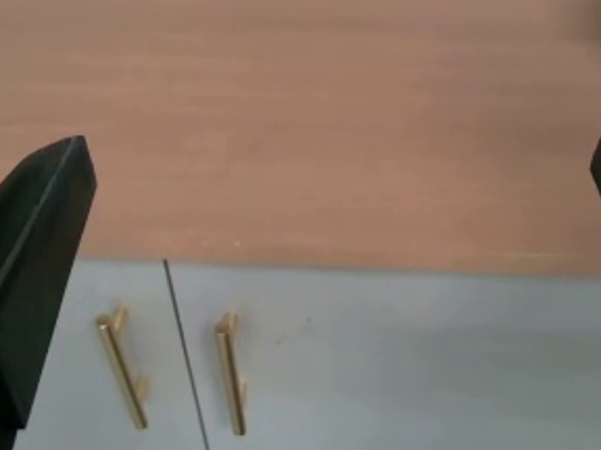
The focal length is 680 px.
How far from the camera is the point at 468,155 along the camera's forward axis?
471 mm

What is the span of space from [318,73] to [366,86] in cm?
4.1

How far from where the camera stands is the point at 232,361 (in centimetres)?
49.3

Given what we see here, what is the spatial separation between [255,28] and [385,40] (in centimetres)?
11.4

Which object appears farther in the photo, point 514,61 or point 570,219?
point 514,61

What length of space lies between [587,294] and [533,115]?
0.483 ft

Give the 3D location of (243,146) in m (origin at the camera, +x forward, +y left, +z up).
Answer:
(0.477, 0.040, 0.056)

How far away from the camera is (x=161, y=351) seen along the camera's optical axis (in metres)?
0.520

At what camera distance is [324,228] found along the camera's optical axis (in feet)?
1.389

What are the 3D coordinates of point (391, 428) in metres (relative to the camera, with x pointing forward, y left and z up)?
(0.616, -0.081, -0.181)

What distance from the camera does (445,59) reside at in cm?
55.5

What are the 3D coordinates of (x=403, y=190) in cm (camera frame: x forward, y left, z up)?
(44.6, -6.8, 2.3)

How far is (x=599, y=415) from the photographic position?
1.906ft

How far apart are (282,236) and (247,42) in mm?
227

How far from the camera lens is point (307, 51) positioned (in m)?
0.564

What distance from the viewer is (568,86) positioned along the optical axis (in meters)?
0.530

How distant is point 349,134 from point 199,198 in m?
0.121

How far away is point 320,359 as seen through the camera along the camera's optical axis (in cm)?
52.0

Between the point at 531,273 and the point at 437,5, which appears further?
the point at 437,5

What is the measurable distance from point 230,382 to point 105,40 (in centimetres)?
30.5

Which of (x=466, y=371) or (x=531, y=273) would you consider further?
(x=466, y=371)
